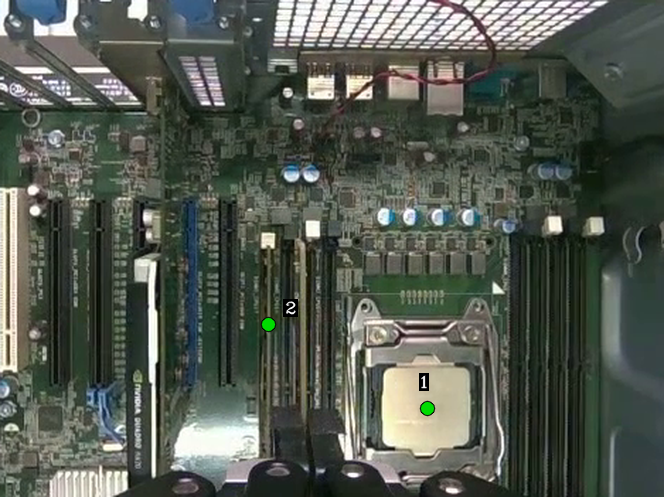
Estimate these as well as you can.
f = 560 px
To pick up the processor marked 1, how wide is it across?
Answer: Around 4.4 centimeters
